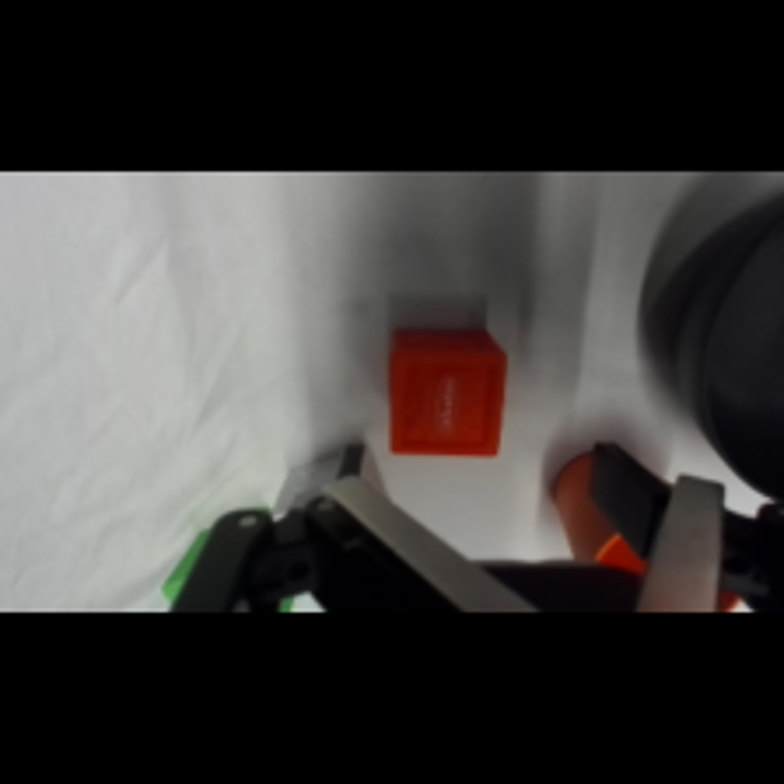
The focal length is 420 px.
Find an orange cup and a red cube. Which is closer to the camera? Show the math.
Orange cup: at (579, 505), depth ≈ 24.3 cm
Red cube: at (446, 390), depth ≈ 21.4 cm
Comparison: 21.4 < 24.3
Closer to the camera: red cube
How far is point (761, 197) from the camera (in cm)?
22.2
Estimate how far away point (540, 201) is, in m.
0.225
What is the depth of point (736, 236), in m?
0.213
